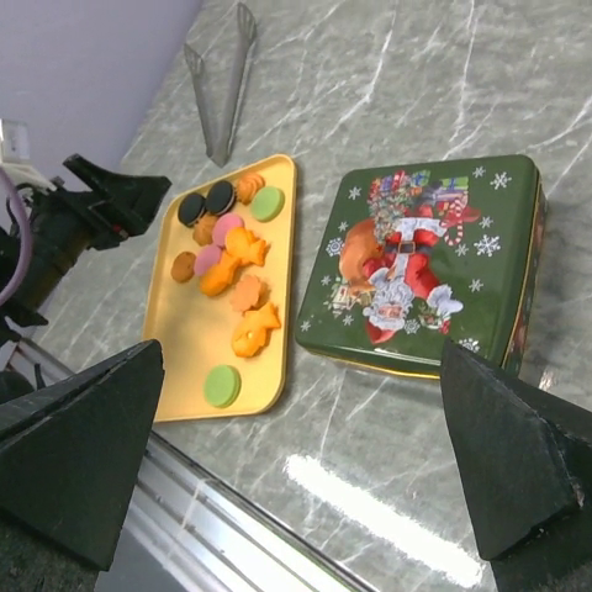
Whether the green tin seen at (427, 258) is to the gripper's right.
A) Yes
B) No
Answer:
A
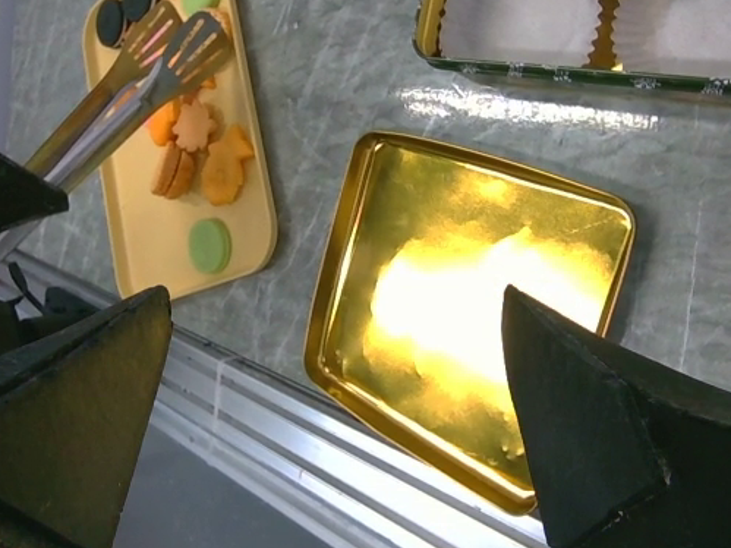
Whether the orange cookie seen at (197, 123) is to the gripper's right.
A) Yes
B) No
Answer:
B
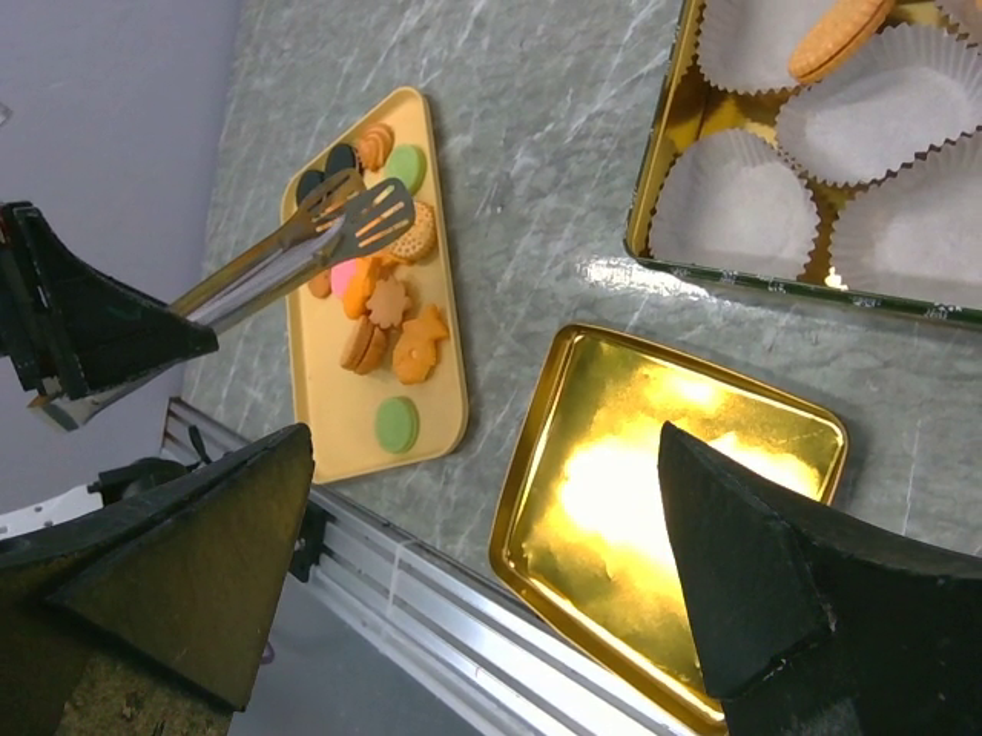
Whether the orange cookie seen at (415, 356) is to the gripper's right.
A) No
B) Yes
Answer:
A
